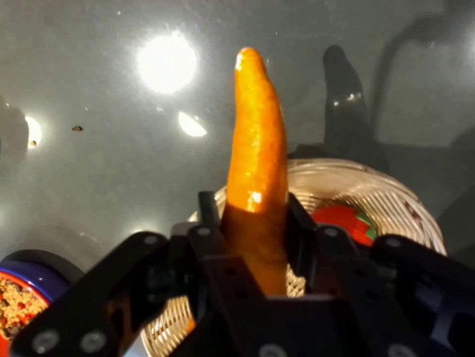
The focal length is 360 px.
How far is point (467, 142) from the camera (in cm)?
23.2
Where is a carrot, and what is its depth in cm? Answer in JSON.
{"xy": [254, 217], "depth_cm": 14.9}
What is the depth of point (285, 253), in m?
0.15
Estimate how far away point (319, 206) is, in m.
0.26
